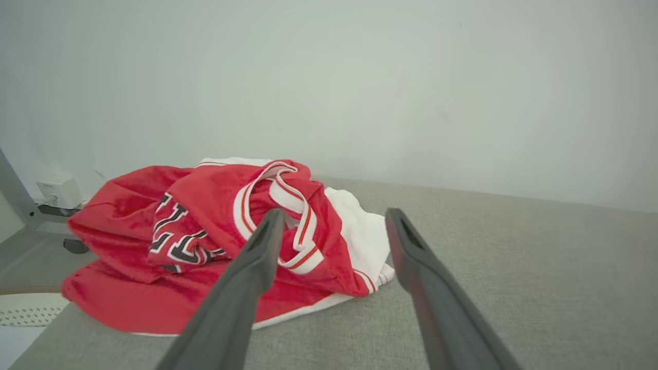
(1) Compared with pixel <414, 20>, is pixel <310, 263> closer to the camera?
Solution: yes
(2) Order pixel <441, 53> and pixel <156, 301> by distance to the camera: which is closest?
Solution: It looks like pixel <156, 301> is nearer.
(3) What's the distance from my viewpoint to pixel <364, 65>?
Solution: Roughly 47.5cm from the viewpoint.
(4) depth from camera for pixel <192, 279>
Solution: Close to 19.6cm.
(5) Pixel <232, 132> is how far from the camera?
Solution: About 57.4cm from the camera.
